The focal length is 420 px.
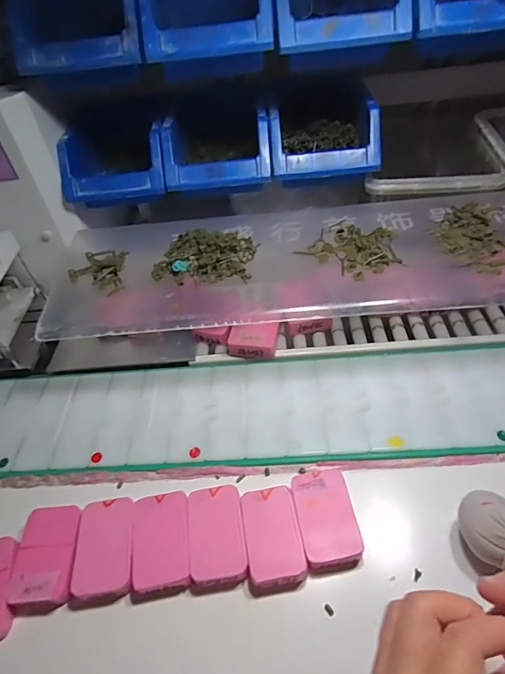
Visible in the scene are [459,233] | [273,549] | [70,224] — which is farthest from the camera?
[70,224]

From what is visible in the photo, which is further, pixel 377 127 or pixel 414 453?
pixel 377 127

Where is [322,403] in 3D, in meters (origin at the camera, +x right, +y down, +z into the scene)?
(0.071, 0.067, 0.427)

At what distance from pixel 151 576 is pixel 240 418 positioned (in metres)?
0.16

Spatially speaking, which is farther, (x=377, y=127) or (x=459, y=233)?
(x=377, y=127)

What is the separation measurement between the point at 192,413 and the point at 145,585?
6.19 inches

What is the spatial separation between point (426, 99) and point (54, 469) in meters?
0.67

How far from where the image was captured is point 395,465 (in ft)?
1.26

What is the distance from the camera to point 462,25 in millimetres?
387

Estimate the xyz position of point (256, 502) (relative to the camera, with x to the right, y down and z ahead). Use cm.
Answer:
(0.3, 13.9, 35.4)

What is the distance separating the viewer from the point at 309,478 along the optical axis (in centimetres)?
36.4

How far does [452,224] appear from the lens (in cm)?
43.6

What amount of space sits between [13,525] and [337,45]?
0.54m

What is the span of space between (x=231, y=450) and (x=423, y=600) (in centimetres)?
20.9

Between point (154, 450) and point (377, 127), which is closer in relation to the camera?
point (154, 450)

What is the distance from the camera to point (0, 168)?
470 millimetres

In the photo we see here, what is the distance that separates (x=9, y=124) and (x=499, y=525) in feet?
1.89

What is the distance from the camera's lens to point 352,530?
332 millimetres

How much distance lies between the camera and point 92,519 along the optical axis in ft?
1.18

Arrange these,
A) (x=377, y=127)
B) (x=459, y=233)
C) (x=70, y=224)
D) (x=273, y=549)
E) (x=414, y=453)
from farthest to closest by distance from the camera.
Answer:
(x=70, y=224)
(x=377, y=127)
(x=459, y=233)
(x=414, y=453)
(x=273, y=549)

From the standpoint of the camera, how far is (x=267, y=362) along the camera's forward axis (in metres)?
0.47

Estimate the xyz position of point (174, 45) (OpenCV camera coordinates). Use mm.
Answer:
(-73, -275, 400)

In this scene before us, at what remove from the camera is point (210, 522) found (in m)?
0.35
